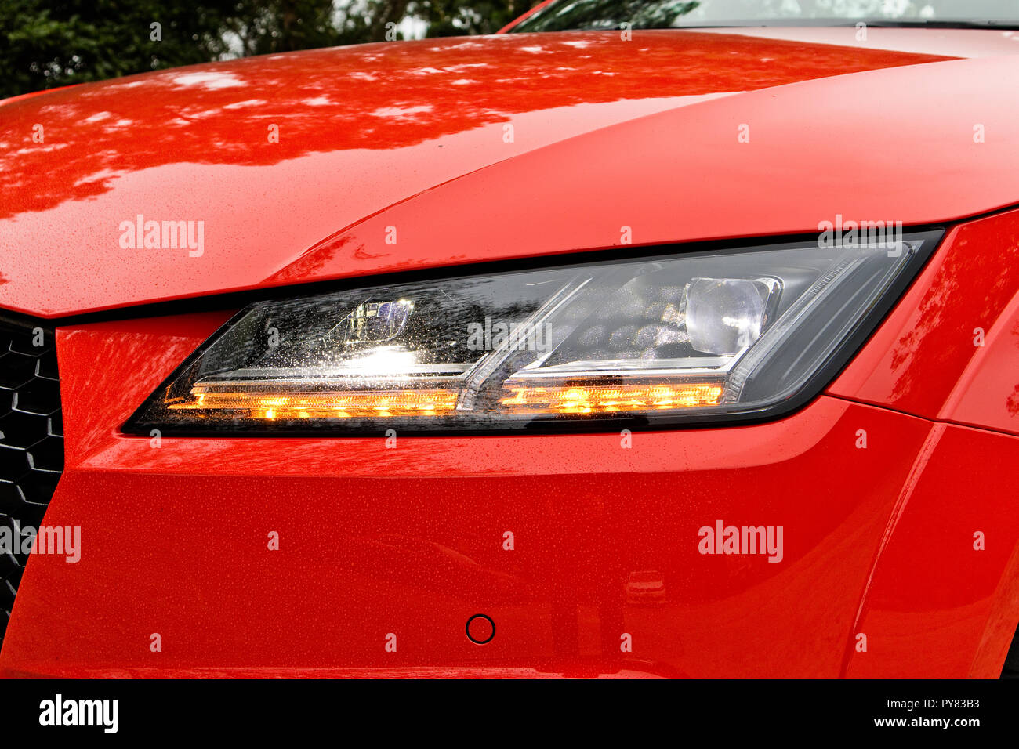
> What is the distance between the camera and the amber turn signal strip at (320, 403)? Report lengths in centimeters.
Around 101.1 cm.
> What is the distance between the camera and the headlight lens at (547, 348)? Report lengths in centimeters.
Around 101.4 cm.
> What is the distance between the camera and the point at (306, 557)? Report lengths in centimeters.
Around 96.5 cm.
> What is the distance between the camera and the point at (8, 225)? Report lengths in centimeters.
Around 108.1 cm.
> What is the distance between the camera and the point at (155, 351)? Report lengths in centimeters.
Around 102.5 cm.
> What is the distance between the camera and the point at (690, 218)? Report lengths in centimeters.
Around 100.0 cm.
